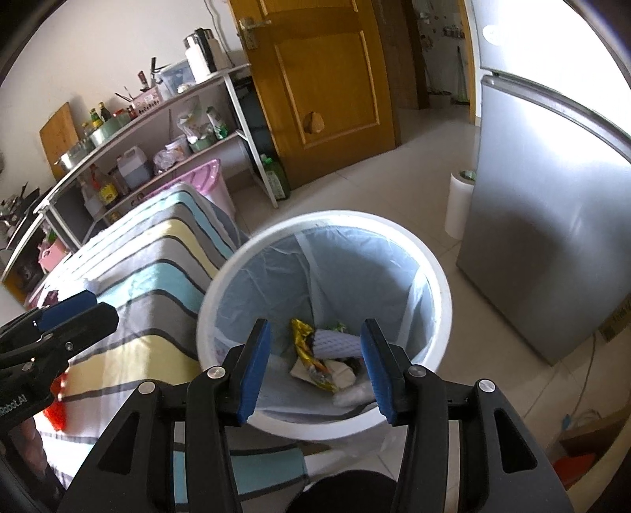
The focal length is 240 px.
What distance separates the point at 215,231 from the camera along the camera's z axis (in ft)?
1.514

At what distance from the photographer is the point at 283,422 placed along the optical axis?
14.7 cm

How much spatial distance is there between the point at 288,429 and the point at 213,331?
4.94 inches

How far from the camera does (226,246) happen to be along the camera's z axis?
499mm

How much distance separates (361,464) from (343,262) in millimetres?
501

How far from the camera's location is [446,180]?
108.4cm

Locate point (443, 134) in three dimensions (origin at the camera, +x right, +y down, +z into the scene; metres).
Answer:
(1.019, -1.028, 1.509)

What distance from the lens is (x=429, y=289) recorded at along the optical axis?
206 millimetres

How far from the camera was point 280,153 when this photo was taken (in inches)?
44.43

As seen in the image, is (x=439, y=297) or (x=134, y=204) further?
(x=134, y=204)

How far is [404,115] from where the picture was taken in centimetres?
191.5

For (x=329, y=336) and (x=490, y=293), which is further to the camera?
(x=490, y=293)

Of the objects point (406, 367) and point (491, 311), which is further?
point (491, 311)

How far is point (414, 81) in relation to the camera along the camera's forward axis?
72.81 inches

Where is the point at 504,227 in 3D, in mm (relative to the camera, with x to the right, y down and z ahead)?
(449, -91, 435)

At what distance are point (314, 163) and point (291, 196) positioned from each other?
8.81 inches

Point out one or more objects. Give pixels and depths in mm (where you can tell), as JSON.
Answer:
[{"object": "bin", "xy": [442, 300], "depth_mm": 179}, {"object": "fridge", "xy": [544, 253]}, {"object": "door", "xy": [327, 87], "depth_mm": 988}]

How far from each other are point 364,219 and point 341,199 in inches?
35.82
